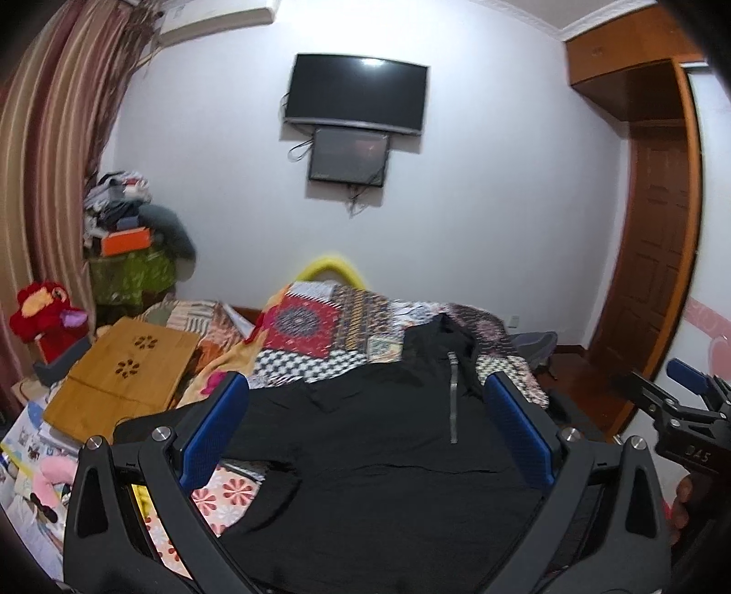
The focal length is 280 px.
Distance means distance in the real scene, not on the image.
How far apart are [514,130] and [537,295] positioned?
1.117m

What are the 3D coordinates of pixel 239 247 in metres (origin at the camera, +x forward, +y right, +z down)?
(1.510, -0.744, -0.276)

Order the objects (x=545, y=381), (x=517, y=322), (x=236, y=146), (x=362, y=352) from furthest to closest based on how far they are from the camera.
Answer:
(x=517, y=322), (x=545, y=381), (x=236, y=146), (x=362, y=352)

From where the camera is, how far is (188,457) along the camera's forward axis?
6.1 centimetres

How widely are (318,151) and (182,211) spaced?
91.4cm

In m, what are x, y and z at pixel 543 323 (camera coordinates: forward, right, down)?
(1.792, 1.323, 0.218)

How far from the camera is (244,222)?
146.0 cm

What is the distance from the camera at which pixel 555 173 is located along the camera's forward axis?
1.412 metres

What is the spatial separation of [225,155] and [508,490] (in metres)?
1.800

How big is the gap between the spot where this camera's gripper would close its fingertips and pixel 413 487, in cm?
30.5

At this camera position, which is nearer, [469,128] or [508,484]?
[508,484]

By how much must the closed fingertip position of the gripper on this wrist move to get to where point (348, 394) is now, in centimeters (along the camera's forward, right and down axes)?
(34.8, -3.2, 14.4)

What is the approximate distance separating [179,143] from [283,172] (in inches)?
29.51

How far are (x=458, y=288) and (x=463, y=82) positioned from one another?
1.278 metres

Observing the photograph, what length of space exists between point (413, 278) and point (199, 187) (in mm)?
1395

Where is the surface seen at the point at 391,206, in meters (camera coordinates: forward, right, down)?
(1.477, 0.135, -0.482)

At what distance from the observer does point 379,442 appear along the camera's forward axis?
0.391 m

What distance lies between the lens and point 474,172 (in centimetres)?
141.8

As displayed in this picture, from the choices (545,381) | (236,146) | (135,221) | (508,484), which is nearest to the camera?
(508,484)

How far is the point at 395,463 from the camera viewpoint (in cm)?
35.8

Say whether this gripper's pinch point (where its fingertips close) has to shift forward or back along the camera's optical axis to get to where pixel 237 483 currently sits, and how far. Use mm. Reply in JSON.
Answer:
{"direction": "forward", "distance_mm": 147}

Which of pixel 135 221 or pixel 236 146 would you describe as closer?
pixel 135 221

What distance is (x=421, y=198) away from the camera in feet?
4.811

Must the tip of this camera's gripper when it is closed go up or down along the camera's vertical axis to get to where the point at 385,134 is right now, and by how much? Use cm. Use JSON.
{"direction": "up", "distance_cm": 86.4}

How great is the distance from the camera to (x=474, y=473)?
348 mm

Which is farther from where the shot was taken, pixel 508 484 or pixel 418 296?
pixel 418 296

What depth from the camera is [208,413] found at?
8.1 cm
